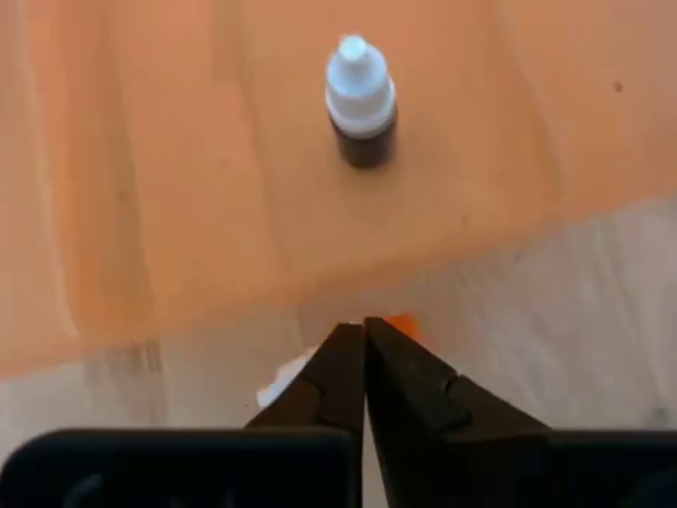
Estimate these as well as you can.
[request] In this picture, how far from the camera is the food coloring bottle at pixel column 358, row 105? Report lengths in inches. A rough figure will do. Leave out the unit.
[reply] 4
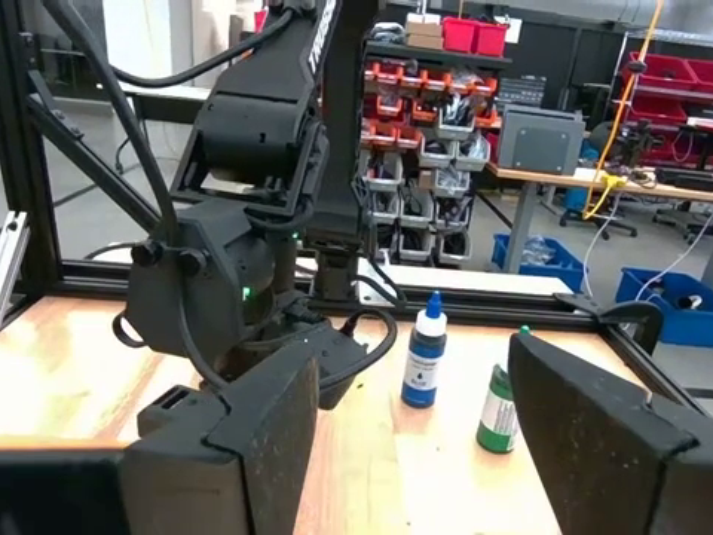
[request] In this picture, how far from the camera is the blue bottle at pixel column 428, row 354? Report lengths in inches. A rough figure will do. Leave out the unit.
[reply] 17
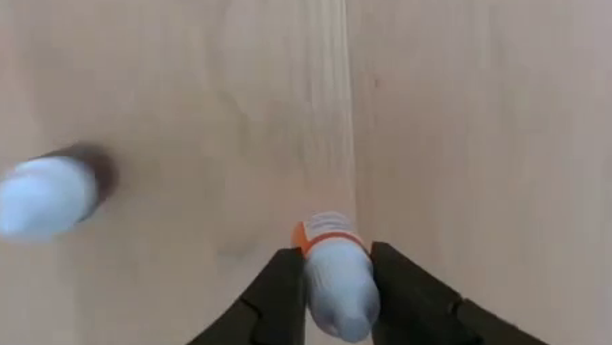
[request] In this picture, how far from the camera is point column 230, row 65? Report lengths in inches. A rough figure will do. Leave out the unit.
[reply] 5
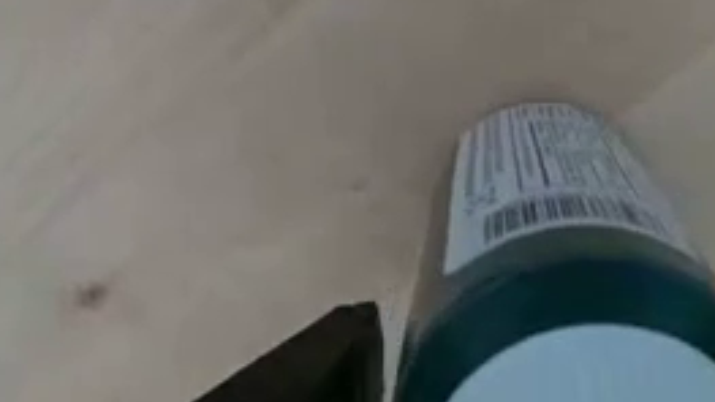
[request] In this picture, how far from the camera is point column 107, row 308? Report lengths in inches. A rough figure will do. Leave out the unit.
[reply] 6
